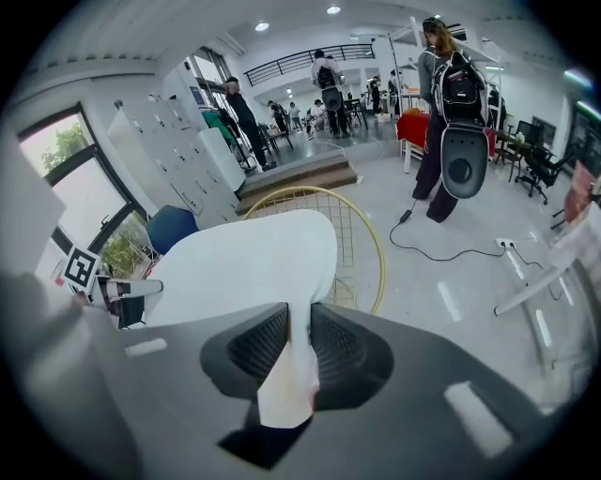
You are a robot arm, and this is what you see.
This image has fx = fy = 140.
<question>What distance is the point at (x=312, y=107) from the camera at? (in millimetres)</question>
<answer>3355mm</answer>
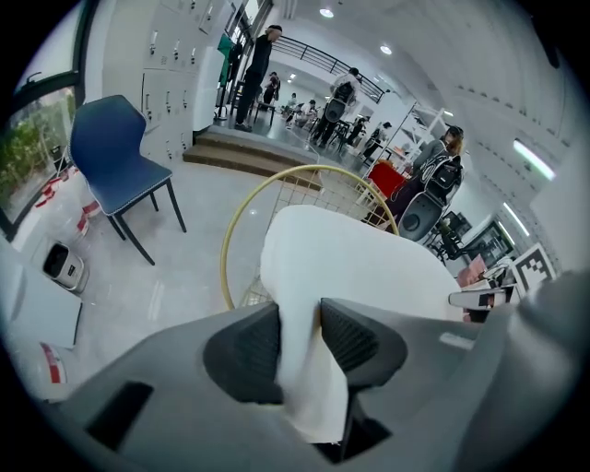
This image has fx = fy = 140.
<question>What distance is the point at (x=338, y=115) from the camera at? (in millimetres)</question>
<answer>2096mm</answer>
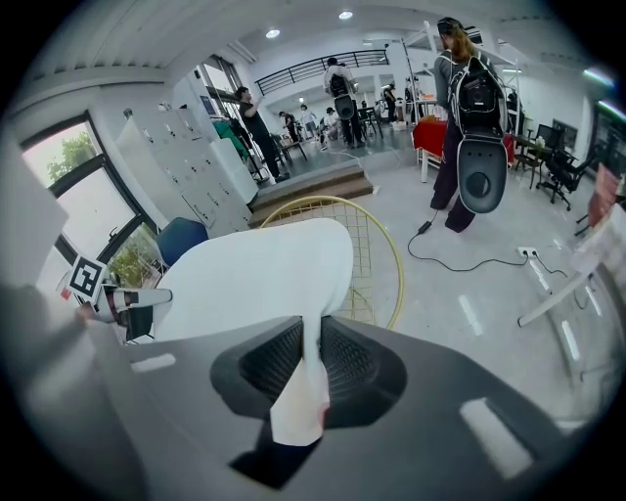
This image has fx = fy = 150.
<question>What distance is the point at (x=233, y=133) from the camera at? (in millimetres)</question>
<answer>2024mm</answer>
